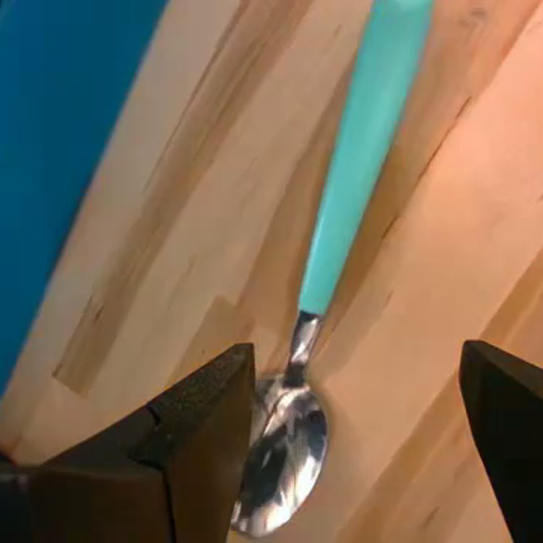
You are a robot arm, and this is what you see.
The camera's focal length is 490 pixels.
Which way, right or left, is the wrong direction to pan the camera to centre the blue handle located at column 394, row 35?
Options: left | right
left
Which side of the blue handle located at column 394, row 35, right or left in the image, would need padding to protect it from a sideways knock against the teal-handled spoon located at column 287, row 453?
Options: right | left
left
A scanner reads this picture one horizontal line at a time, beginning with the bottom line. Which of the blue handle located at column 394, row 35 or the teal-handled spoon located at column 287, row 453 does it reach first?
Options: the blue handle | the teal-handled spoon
the teal-handled spoon
